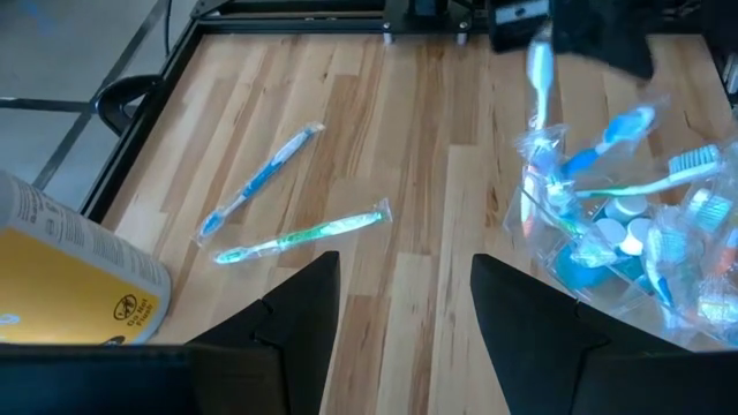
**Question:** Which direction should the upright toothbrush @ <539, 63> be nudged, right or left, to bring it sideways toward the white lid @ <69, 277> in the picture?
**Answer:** left

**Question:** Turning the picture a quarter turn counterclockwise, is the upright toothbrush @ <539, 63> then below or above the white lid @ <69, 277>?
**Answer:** above

